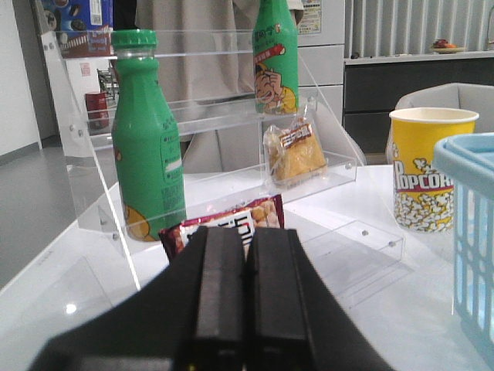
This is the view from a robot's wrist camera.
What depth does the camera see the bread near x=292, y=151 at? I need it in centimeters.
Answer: 49.5 cm
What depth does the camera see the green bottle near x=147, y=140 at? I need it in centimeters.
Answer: 35.9 cm
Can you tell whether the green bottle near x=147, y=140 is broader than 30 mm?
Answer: Yes
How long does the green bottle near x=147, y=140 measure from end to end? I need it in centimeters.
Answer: 20.1 cm
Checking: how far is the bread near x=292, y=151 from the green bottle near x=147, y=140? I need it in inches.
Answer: 8.1 in
